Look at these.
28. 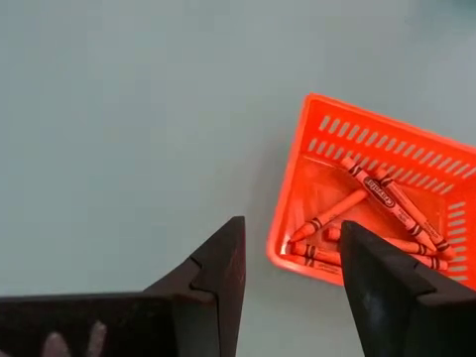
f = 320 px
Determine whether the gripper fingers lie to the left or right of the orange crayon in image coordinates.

Left

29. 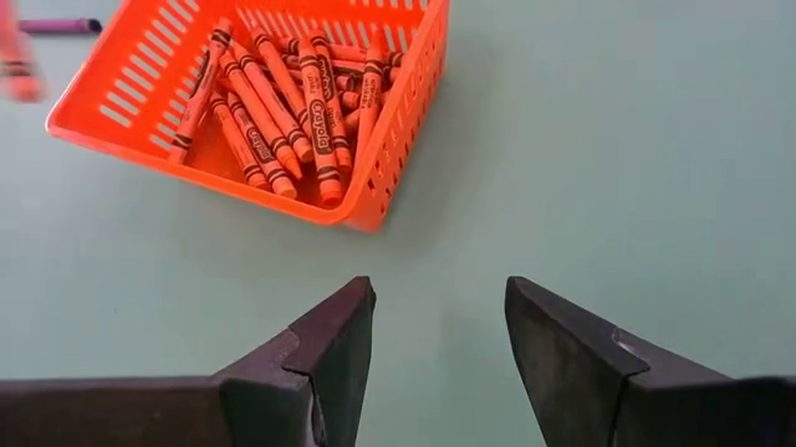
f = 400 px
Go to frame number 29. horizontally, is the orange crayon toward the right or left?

Left

